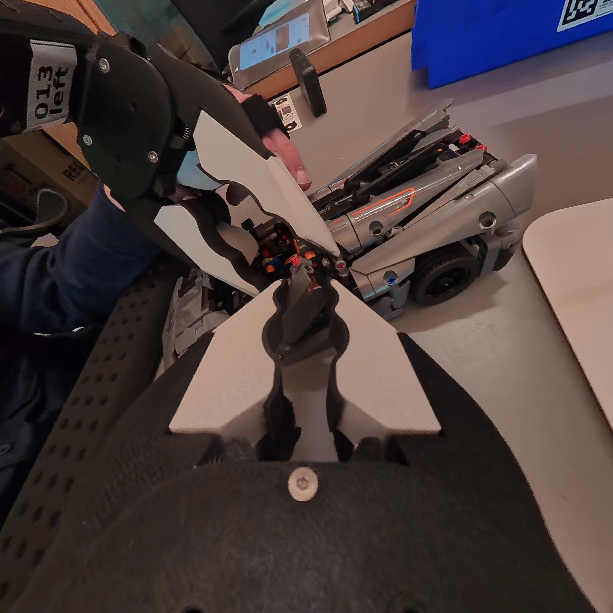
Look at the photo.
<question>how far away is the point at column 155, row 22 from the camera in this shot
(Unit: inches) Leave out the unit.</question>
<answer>113.9</answer>
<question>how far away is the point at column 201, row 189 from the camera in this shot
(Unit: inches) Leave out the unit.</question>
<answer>7.0</answer>
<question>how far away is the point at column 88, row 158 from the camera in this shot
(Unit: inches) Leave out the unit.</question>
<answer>6.0</answer>
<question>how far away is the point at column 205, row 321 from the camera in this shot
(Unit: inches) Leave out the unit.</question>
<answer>7.6</answer>
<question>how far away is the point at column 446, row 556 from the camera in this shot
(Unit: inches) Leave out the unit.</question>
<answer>1.6</answer>
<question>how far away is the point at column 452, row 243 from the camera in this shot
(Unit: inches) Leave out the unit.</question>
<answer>6.1</answer>
